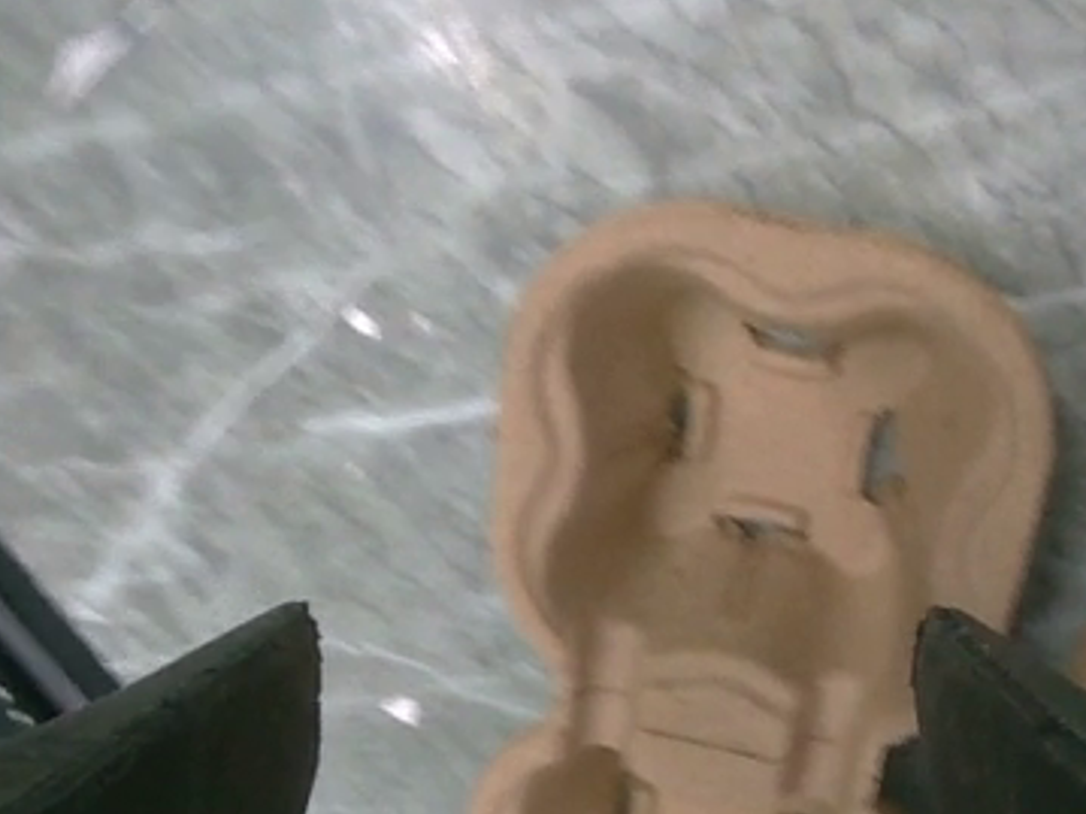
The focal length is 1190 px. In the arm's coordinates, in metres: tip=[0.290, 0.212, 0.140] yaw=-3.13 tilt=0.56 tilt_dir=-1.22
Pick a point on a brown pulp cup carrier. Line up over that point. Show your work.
Brown pulp cup carrier: pixel (778, 431)
Where the gripper would land: (756, 378)
Gap right in the picture ≈ 0.005 m
Gap up in the picture ≈ -0.011 m
Picture right, in the arm's axes = (cos(yaw), sin(yaw)) = (cos(-3.13), sin(-3.13)) = (-1.000, -0.012)
Picture up, in the arm's axes = (-sin(yaw), cos(yaw)) = (0.012, -1.000)
Move = gap right · picture right + gap up · picture up = 0.005 · (-1.000, -0.012) + (-0.011) · (0.012, -1.000) = (-0.005, 0.011) m
Goal = tip + move = (0.290, 0.212) + (-0.005, 0.011) = (0.285, 0.223) m
Length of the move = √((-0.005)² + 0.011²) = 0.012 m
Lined up before moving (within 0.02 m)? 0.012 < 0.02, so yes
